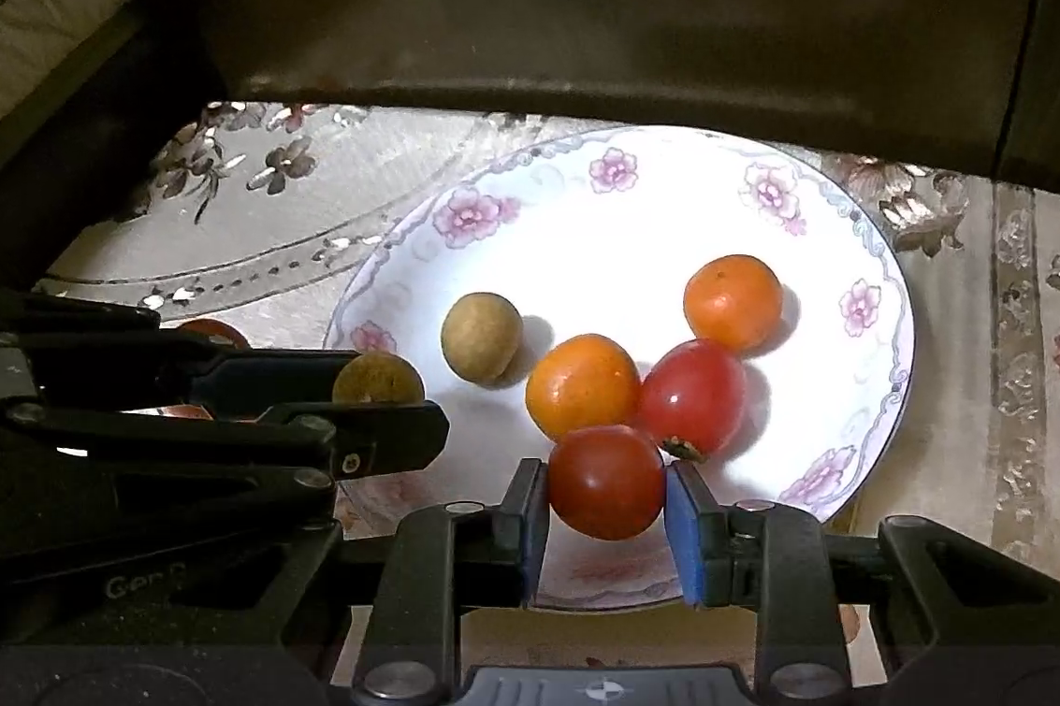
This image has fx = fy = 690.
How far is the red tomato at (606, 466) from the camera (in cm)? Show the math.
Physical size ≈ 2.3 cm
Edge pixels: (606, 426), (606, 540)
Size in pixels = 540 - 426 = 114 px
Distance = focal length × physical size / size in pixels = 690 × 2.3 / 114 = 13.9 cm
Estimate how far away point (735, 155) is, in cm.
24.4
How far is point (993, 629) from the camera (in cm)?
5.9
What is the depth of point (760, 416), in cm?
19.9
